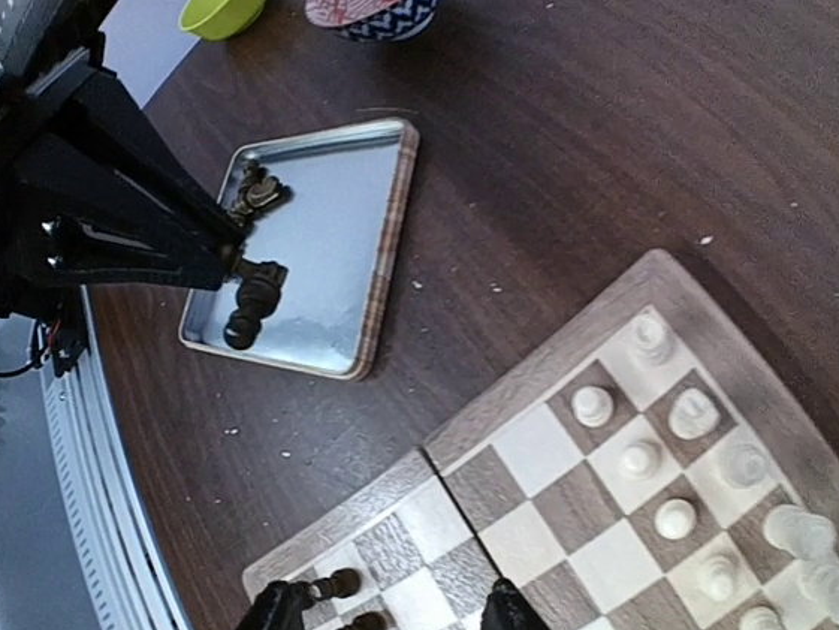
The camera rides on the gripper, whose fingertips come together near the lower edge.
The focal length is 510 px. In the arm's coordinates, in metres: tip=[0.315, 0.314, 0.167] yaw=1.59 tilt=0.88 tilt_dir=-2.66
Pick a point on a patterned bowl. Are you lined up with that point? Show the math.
Patterned bowl: pixel (368, 21)
Going straight down, the gripper lands at: (534, 546)
Error right in the image ≈ -0.054 m
Error up in the image ≈ 0.314 m
Image right, in the arm's axes = (cos(yaw), sin(yaw)) = (cos(1.59), sin(1.59)) = (-0.019, 1.000)
Image up, in the arm's axes = (-sin(yaw), cos(yaw)) = (-1.000, -0.019)
Move = error right * image right + error up * image up = -0.054 * (-0.019, 1.000) + 0.314 * (-1.000, -0.019) = (-0.313, -0.060) m
Target = tip + move = (0.315, 0.314) + (-0.313, -0.060) = (0.002, 0.254) m
Distance to move = sqrt((-0.313)^2 + (-0.060)^2) = 0.319 m
Lined up (within 0.02 m)? 0.319 >= 0.02, so no
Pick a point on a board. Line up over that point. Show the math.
Board: pixel (534, 491)
Going straight down, the gripper lands at: (534, 546)
Error right in the image ≈ 0.001 m
Error up in the image ≈ 0.024 m
Image right, in the arm's axes = (cos(yaw), sin(yaw)) = (cos(1.59), sin(1.59)) = (-0.019, 1.000)
Image up, in the arm's axes = (-sin(yaw), cos(yaw)) = (-1.000, -0.019)
Move = error right * image right + error up * image up = 0.001 * (-0.019, 1.000) + 0.024 * (-1.000, -0.019) = (-0.024, 0.001) m
Target = tip + move = (0.315, 0.314) + (-0.024, 0.001) = (0.291, 0.315) m
Distance to move = sqrt((-0.024)^2 + 0.001^2) = 0.024 m
Lined up before the move (within 0.02 m)? 0.024 >= 0.02, so no
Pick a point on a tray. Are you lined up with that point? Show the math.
Tray: pixel (335, 234)
Going straight down, the gripper lands at: (534, 546)
Error right in the image ≈ -0.114 m
Error up in the image ≈ 0.192 m
Image right, in the arm's axes = (cos(yaw), sin(yaw)) = (cos(1.59), sin(1.59)) = (-0.019, 1.000)
Image up, in the arm's axes = (-sin(yaw), cos(yaw)) = (-1.000, -0.019)
Move = error right * image right + error up * image up = -0.114 * (-0.019, 1.000) + 0.192 * (-1.000, -0.019) = (-0.190, -0.118) m
Target = tip + move = (0.315, 0.314) + (-0.190, -0.118) = (0.125, 0.196) m
Distance to move = sqrt((-0.190)^2 + (-0.118)^2) = 0.224 m
Lined up (within 0.02 m)? 0.224 >= 0.02, so no
